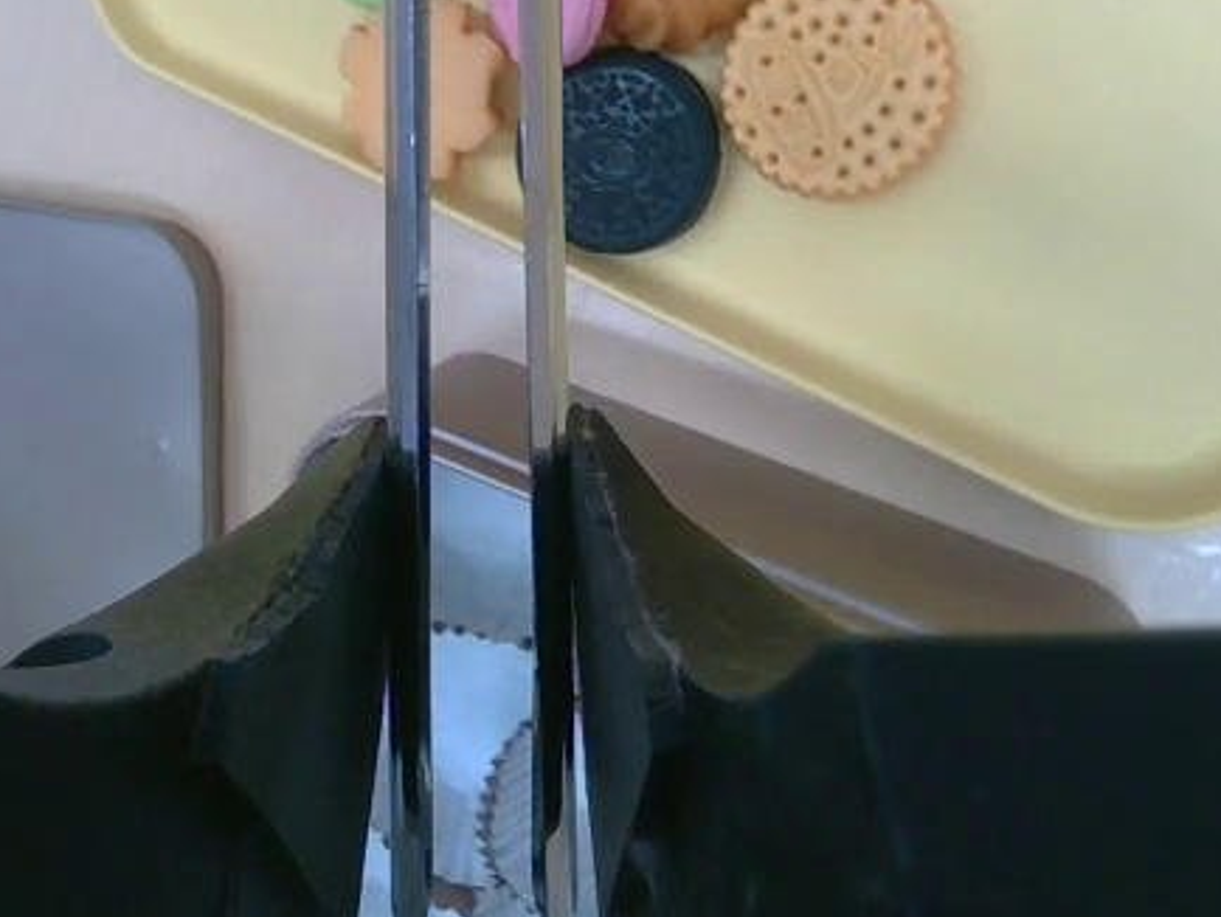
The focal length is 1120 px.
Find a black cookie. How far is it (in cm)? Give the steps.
Location: (640, 119)
Edge pixels: (641, 52), (641, 248)
Apparent size = 248 − 52 = 196 px
Real size ≈ 4.3 cm
Distance from the camera = focal length × real size / apparent size = 1120 × 4.3 / 196 = 24.6 cm
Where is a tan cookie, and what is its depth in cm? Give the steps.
Location: (839, 63)
Edge pixels: (724, 81), (955, 81)
Apparent size = 955 − 724 = 231 px
Real size ≈ 4.7 cm
Distance from the camera = focal length × real size / apparent size = 1120 × 4.7 / 231 = 22.8 cm
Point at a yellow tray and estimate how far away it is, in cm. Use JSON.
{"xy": [1146, 271], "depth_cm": 22.5}
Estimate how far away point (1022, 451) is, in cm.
23.9
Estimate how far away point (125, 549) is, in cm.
33.9
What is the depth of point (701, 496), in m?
0.236
